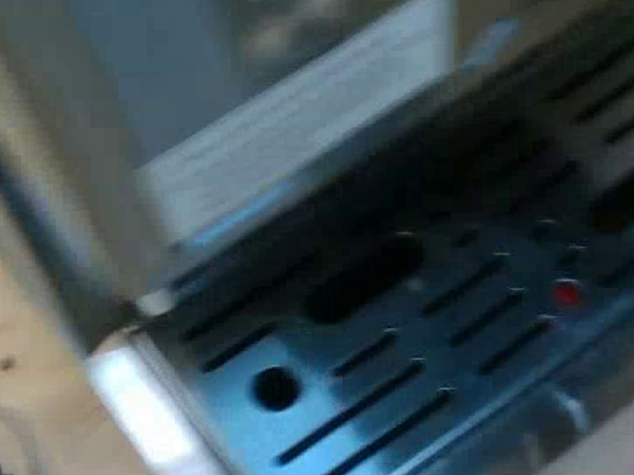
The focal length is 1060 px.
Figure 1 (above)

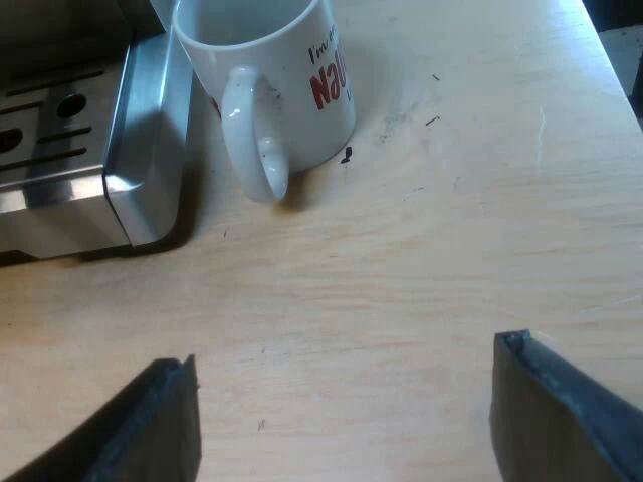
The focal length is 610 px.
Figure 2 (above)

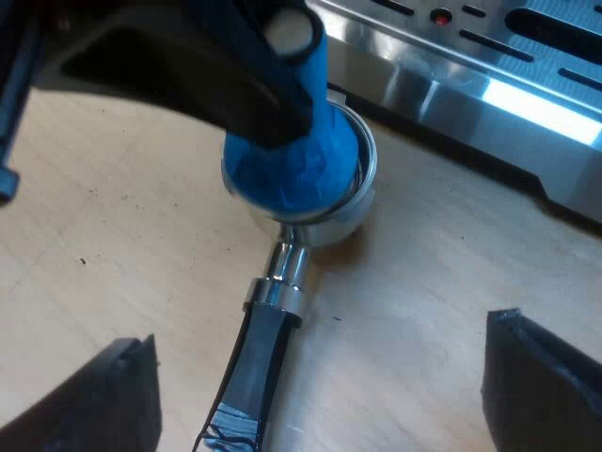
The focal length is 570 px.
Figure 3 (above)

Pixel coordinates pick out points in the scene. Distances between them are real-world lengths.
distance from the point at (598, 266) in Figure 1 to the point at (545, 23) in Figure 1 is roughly 19.0 cm
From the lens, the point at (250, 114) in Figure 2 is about 29.2 cm away.
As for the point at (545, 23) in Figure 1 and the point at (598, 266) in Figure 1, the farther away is the point at (598, 266) in Figure 1.
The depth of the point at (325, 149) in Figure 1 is 21.2 cm.
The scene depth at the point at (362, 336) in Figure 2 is 30.5 cm.
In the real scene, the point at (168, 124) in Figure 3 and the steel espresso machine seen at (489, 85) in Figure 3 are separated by 17.4 cm, point to point.
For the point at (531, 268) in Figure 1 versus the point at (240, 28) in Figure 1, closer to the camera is the point at (240, 28) in Figure 1.
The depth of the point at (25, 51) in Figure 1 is 15.7 cm.
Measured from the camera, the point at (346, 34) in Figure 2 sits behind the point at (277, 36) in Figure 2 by 13.9 cm.
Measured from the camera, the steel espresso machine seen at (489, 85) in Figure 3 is 26.1 cm away.
